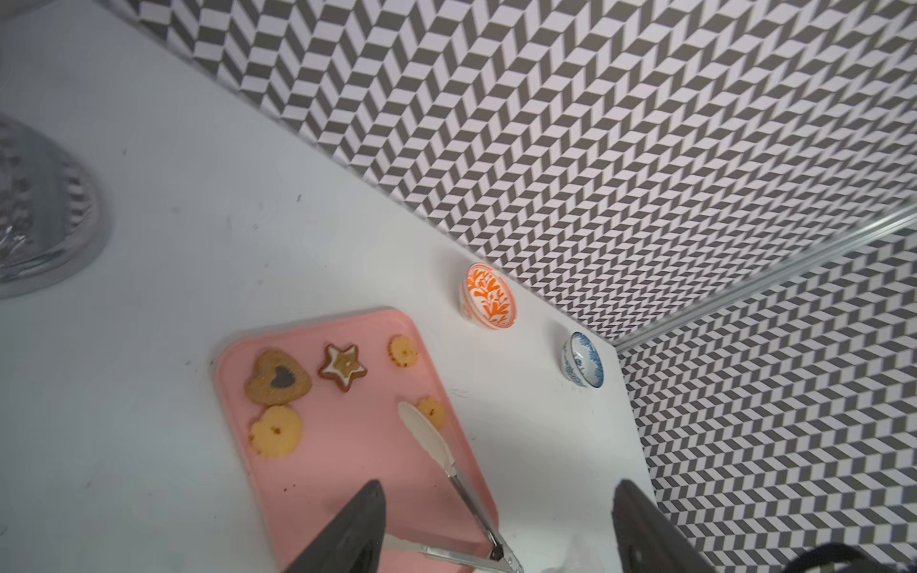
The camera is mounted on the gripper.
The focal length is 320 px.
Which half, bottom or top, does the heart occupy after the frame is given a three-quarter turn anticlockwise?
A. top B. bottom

A

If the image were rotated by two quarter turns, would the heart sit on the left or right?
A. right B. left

A

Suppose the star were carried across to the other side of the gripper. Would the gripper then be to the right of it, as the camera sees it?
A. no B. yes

A

